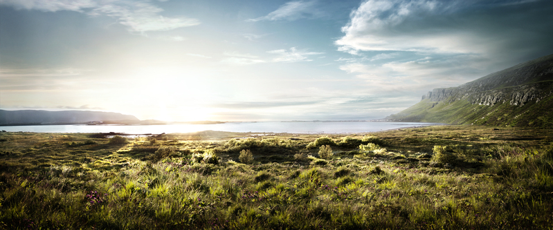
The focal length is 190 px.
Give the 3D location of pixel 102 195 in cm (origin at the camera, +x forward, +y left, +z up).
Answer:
(516, 463, -215)

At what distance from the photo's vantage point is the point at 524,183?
586 centimetres

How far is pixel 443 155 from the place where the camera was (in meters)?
11.9

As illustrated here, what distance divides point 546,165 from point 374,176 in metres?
5.52

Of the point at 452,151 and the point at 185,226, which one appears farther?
the point at 452,151

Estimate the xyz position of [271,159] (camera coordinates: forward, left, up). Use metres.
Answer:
(17.80, 0.44, -4.11)

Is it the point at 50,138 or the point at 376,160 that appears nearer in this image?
the point at 376,160

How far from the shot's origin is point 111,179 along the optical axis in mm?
7219

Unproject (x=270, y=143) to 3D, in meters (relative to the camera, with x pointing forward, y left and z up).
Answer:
(29.62, 0.95, -4.32)

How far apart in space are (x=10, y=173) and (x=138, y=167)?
154 inches

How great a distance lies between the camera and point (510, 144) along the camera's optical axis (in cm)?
2053

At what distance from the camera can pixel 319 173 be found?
9438 mm

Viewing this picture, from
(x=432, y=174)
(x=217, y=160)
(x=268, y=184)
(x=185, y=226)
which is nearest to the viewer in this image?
(x=185, y=226)

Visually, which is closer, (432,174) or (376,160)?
(432,174)

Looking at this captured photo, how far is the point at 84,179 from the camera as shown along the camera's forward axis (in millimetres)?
7586

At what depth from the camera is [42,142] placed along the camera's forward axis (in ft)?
117

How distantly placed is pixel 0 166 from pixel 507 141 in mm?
46656

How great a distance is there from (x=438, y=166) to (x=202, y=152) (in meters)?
23.3

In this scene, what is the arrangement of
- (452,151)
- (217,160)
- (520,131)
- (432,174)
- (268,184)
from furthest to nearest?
1. (520,131)
2. (452,151)
3. (217,160)
4. (432,174)
5. (268,184)

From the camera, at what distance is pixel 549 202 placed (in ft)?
15.2

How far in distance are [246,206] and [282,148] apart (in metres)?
21.1

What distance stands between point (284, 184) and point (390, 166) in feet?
25.3

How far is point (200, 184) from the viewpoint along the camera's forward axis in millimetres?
6688
